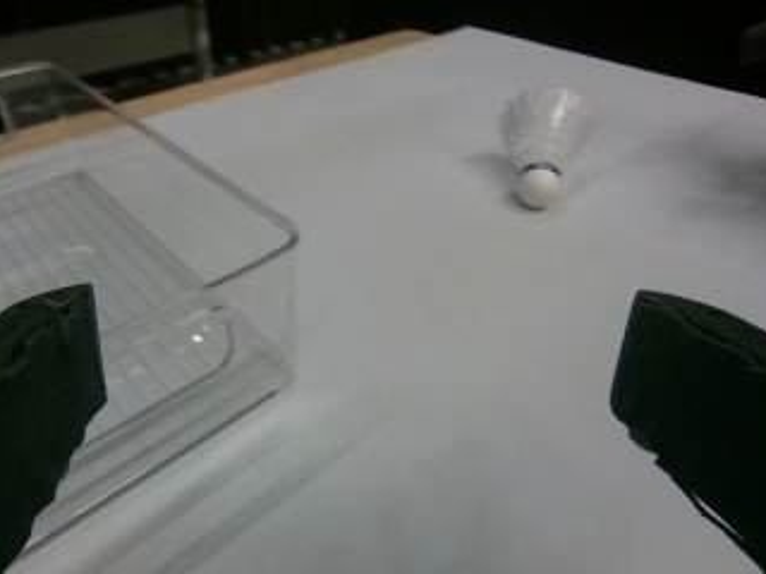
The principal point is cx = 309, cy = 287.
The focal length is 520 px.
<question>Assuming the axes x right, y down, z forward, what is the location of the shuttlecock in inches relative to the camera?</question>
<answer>[6.1, -3.9, 13.5]</answer>
